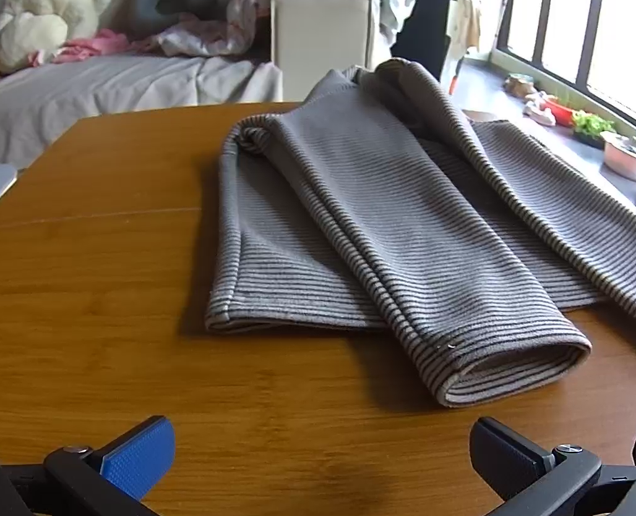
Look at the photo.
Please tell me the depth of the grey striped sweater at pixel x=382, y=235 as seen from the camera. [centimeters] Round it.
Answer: Around 27 centimeters
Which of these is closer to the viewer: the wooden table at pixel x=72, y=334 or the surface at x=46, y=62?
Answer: The wooden table at pixel x=72, y=334
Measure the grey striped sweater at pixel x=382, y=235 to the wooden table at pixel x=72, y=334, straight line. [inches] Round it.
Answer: Around 7 inches
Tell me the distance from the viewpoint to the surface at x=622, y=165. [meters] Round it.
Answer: Around 1.95 meters
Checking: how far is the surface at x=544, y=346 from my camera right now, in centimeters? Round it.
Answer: Around 20 centimeters
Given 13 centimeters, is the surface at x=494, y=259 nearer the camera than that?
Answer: Nope
